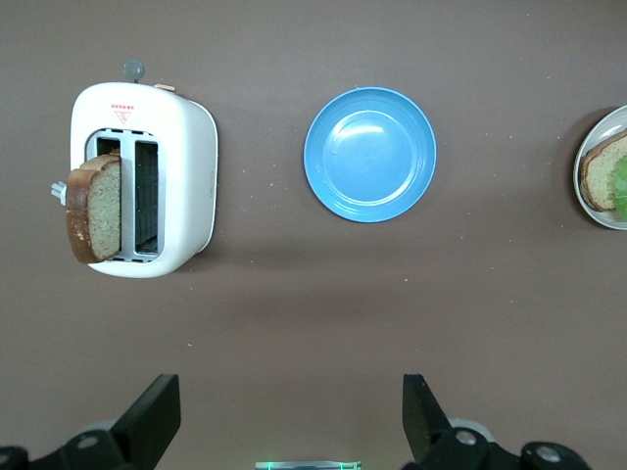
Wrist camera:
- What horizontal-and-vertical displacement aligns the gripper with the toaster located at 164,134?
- 6.2 inches left, then 6.1 inches up
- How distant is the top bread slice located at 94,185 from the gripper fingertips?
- 12.3 inches
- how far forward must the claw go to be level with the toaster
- 10.5 inches
